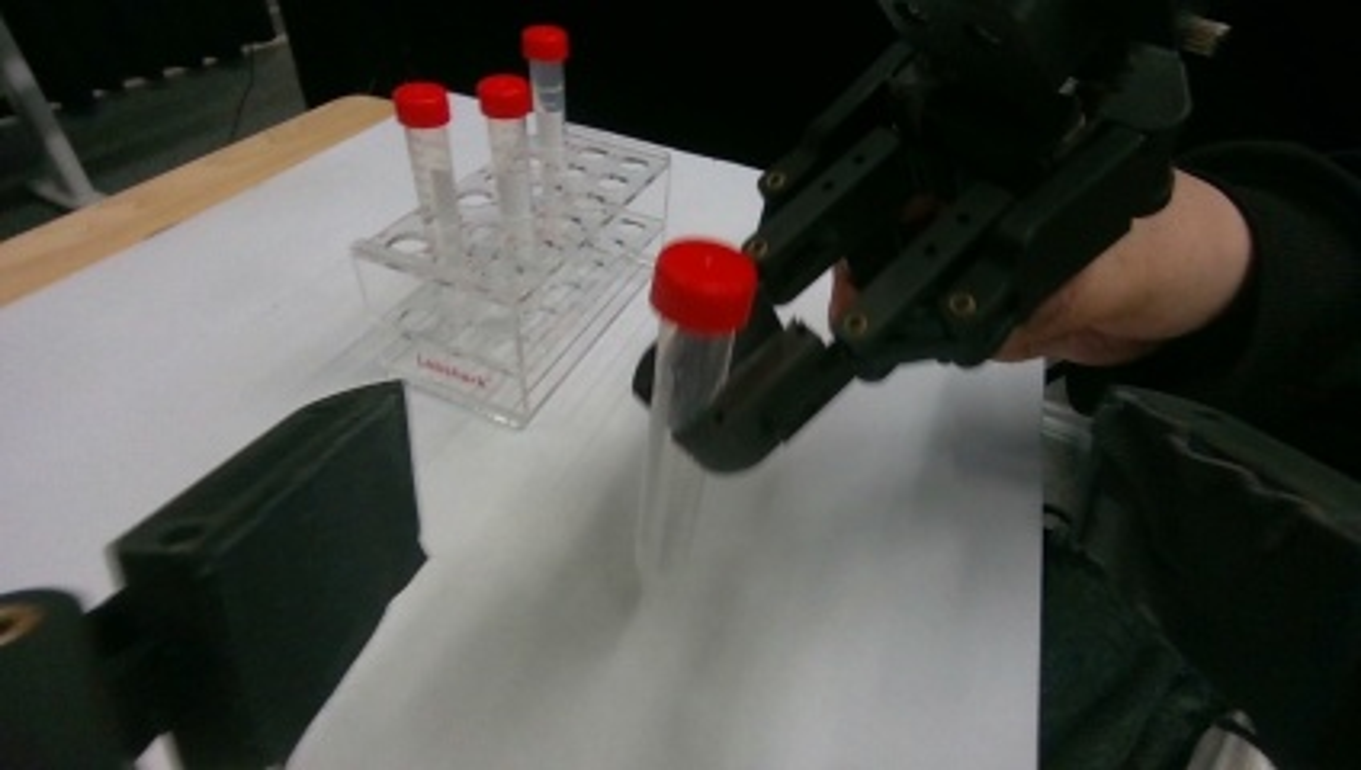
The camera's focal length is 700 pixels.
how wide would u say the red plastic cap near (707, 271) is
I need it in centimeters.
2.1 centimeters.
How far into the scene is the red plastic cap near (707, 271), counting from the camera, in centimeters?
14.1 centimeters.
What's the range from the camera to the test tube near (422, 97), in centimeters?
27.2 centimeters.
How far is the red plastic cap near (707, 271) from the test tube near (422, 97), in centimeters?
19.2 centimeters.
